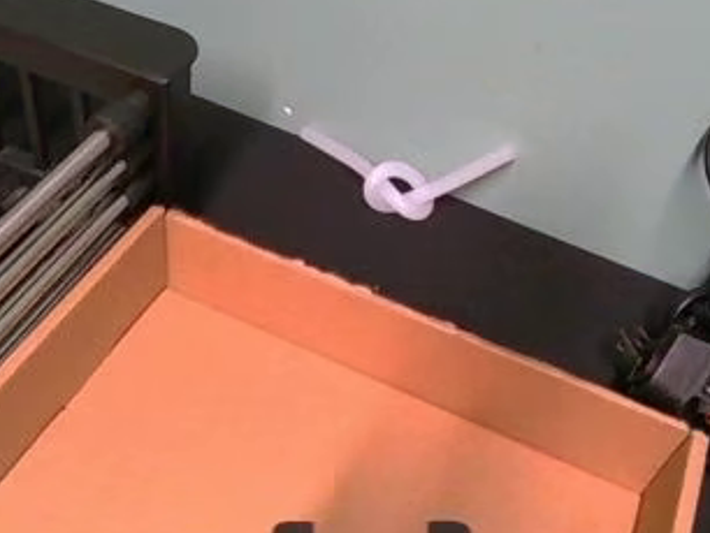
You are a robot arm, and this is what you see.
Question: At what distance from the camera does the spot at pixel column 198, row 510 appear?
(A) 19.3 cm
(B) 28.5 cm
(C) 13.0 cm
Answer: B

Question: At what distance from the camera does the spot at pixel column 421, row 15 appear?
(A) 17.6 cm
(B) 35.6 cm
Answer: B

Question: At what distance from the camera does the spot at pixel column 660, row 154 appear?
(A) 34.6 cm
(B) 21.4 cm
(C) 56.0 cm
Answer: A

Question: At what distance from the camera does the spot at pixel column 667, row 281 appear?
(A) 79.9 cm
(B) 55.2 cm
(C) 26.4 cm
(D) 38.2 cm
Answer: D

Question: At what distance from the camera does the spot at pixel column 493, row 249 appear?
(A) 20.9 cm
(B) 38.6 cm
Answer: B

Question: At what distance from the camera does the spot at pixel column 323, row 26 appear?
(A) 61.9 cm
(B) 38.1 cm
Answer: B

